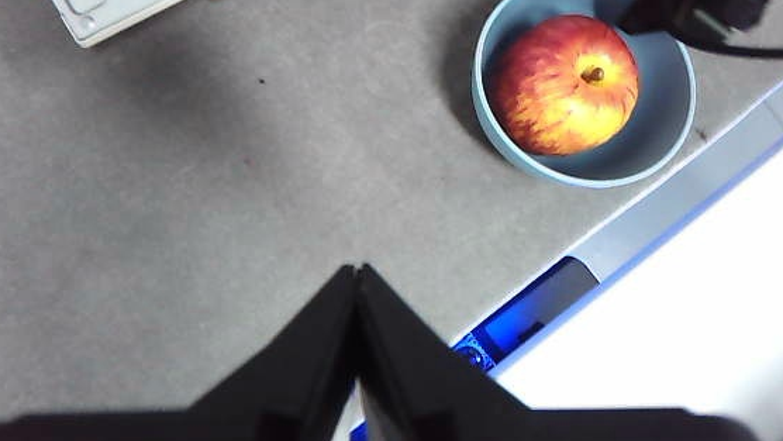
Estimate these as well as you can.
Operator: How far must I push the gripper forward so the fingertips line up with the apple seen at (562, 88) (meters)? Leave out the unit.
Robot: 0.210
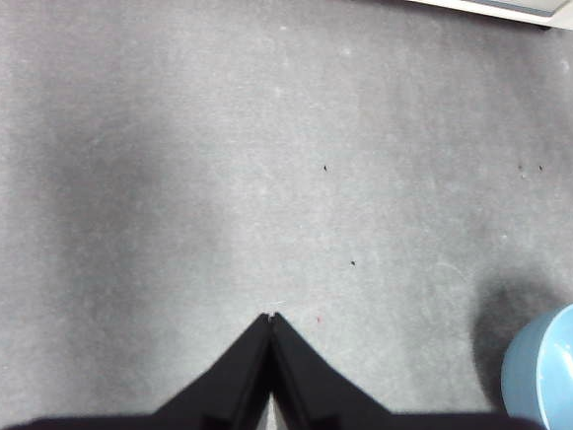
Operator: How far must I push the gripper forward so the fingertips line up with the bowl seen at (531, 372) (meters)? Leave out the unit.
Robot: 0.121
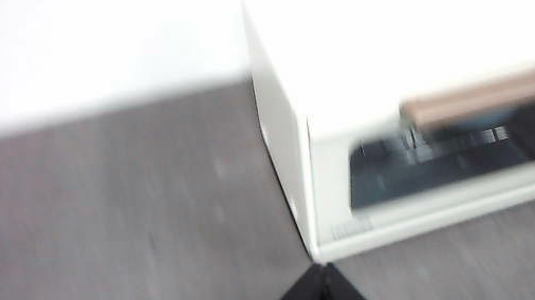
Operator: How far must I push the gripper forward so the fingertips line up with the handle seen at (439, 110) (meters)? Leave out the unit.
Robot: 0.242
